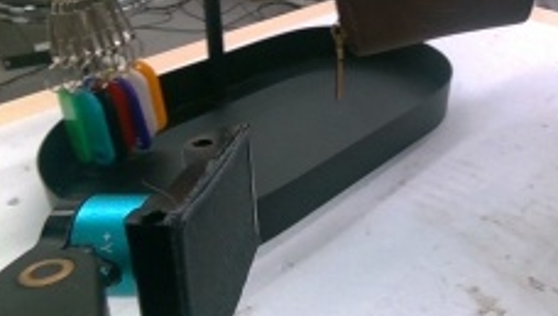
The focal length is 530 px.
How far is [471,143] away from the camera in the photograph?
1.155 ft

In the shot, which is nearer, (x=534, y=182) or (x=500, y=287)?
(x=500, y=287)

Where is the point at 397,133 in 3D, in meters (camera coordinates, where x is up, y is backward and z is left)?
(0.016, -0.334, -0.076)

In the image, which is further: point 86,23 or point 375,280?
point 86,23

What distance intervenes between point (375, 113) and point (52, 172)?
0.212 meters

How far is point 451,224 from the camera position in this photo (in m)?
0.283

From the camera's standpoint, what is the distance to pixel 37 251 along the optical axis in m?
0.080

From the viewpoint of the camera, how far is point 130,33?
0.317m

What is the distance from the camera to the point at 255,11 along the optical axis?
8.137 feet

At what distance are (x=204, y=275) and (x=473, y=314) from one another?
186 millimetres

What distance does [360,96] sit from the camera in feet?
1.364

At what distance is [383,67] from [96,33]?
0.781ft

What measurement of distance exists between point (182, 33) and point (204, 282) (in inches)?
90.46

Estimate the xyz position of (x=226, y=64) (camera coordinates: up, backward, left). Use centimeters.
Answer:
(7.0, -41.4, 3.8)

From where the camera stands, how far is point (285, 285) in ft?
0.842

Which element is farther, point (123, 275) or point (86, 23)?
point (86, 23)

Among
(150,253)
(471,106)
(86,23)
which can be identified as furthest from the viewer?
(471,106)

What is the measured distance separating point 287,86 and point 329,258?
197 millimetres

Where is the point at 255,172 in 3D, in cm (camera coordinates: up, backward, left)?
(-0.9, -33.5, 1.3)

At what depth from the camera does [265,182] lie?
0.327 meters

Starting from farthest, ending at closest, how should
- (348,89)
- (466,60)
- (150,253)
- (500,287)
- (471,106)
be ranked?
(466,60), (348,89), (471,106), (500,287), (150,253)

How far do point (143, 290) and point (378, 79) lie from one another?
1.263 ft

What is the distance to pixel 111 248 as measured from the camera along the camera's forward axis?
8.7 cm
